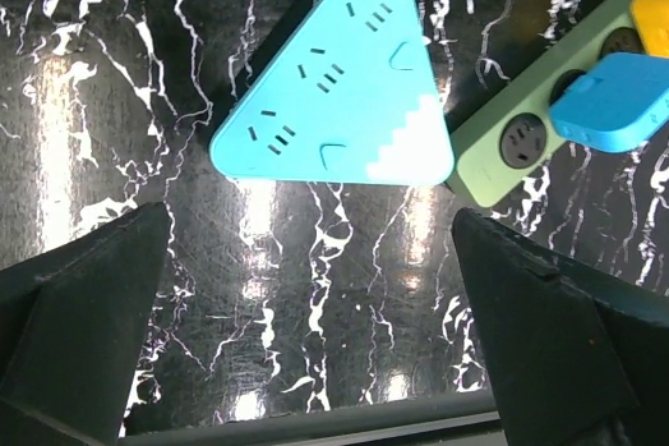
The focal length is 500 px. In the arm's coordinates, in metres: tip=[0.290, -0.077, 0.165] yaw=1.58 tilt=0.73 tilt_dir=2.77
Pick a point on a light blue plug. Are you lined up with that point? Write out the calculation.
Light blue plug: at (618, 99)
Where the gripper would land if lowered straight down: (242, 148)
Error right in the picture ~ 0.207 m
Error up in the picture ~ 0.028 m
Picture right, in the arm's axes = (cos(yaw), sin(yaw)) = (cos(1.58), sin(1.58)) = (-0.009, 1.000)
Picture up, in the arm's axes = (-sin(yaw), cos(yaw)) = (-1.000, -0.009)
Move = error right * picture right + error up * picture up = 0.207 * (-0.009, 1.000) + 0.028 * (-1.000, -0.009) = (-0.030, 0.207) m
Goal = tip + move = (0.290, -0.077) + (-0.030, 0.207) = (0.260, 0.130) m
Distance to move = sqrt((-0.030)**2 + 0.207**2) = 0.209 m
Lined up (within 0.02 m)? 0.209 >= 0.02, so no
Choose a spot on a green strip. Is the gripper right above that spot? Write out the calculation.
Green strip: at (518, 141)
Where the gripper would land if lowered straight down: (242, 148)
Error right in the picture ~ 0.176 m
Error up in the picture ~ -0.003 m
Picture right, in the arm's axes = (cos(yaw), sin(yaw)) = (cos(1.58), sin(1.58)) = (-0.009, 1.000)
Picture up, in the arm's axes = (-sin(yaw), cos(yaw)) = (-1.000, -0.009)
Move = error right * picture right + error up * picture up = 0.176 * (-0.009, 1.000) + (-0.003) * (-1.000, -0.009) = (0.001, 0.176) m
Goal = tip + move = (0.290, -0.077) + (0.001, 0.176) = (0.291, 0.099) m
Distance to move = sqrt(0.001**2 + 0.176**2) = 0.176 m
Lined up (within 0.02 m)? 0.176 >= 0.02, so no
